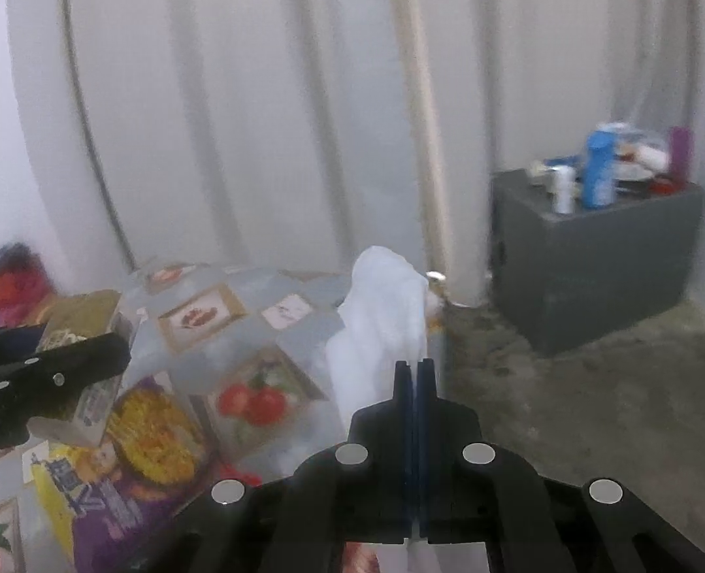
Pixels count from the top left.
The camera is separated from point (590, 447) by 0.644 meters.
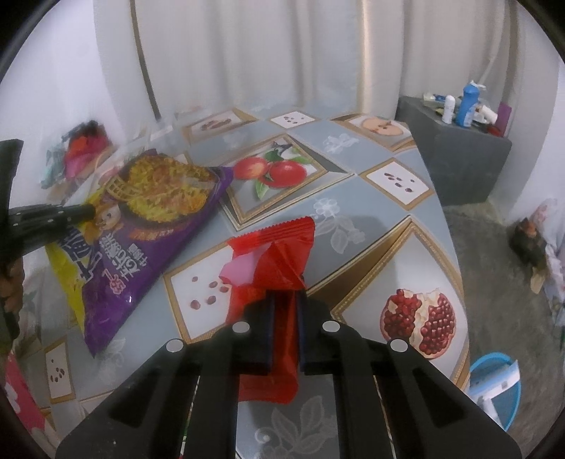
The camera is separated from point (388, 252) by 0.132 meters.
